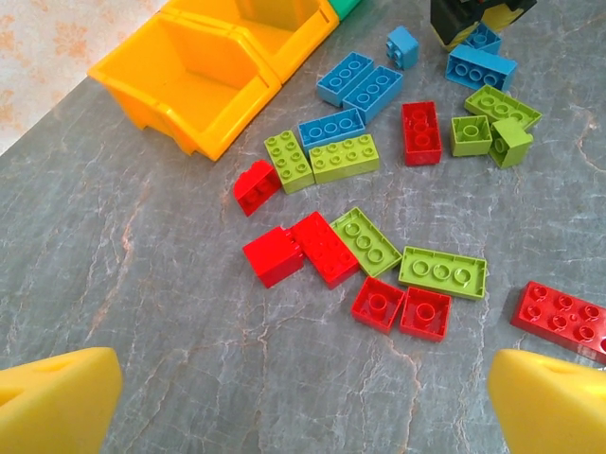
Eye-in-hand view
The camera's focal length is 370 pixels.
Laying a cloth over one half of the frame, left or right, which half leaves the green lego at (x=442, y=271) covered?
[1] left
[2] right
2
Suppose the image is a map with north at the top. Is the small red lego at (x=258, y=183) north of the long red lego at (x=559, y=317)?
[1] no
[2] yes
2
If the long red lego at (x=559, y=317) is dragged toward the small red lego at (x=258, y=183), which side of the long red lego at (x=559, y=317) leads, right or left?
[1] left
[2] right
1
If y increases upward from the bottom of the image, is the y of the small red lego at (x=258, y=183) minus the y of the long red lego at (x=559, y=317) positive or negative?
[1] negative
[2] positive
2
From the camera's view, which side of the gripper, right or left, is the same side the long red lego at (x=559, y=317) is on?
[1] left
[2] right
2
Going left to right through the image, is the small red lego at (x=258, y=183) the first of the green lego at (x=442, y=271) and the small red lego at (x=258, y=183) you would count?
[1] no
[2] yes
2
